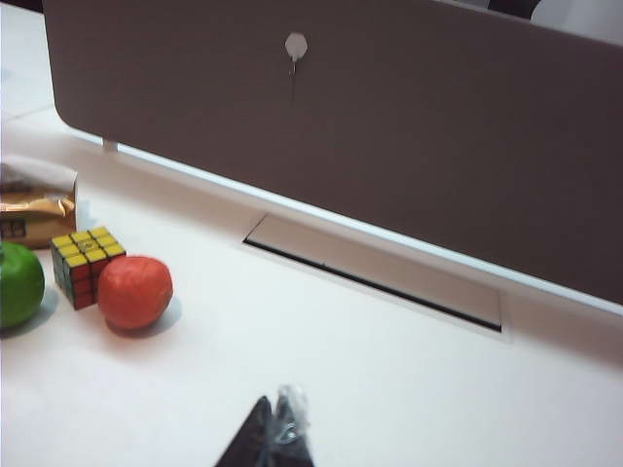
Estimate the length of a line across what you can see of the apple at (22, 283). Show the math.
True span ≈ 7.3 cm
Edge pixels: (22, 246), (22, 322)
Apparent span = 322 - 246 = 76 px
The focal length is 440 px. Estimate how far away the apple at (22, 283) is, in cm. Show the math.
Distance from the camera = focal length * true span / apparent span = 440 * 7.3 / 76 = 42.3 cm
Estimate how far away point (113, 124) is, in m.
0.747
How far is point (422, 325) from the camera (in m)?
0.560
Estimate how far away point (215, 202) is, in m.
0.707
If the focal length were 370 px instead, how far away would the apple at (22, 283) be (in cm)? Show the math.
Distance from the camera = focal length * true span / apparent span = 370 * 7.3 / 76 = 35.5 cm
